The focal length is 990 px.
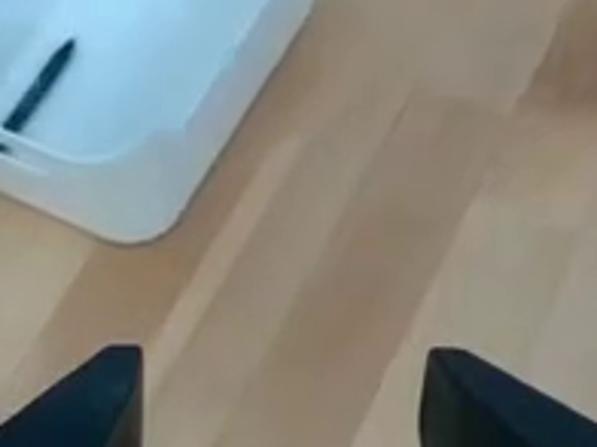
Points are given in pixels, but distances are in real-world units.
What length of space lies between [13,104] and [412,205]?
7.97 inches

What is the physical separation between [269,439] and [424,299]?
0.089 metres

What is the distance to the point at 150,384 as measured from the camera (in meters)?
0.410

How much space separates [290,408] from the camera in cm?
40.2

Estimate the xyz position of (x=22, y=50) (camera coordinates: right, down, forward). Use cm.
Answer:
(-14.3, -9.0, 49.8)

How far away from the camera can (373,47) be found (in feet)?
1.621

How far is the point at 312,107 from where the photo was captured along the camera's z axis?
47.7 centimetres

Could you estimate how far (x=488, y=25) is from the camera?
496 mm

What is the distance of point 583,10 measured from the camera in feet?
1.628

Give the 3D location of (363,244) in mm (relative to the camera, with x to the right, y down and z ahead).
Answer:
(27, 10, 439)

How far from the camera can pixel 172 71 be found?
48.9 cm

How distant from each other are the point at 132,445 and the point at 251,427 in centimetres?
30.9

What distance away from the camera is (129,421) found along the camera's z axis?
0.092 meters

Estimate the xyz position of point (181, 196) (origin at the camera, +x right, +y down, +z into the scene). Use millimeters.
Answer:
(-54, -12, 441)

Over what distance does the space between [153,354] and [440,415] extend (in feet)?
1.073

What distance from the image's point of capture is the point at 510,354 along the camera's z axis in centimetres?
41.0
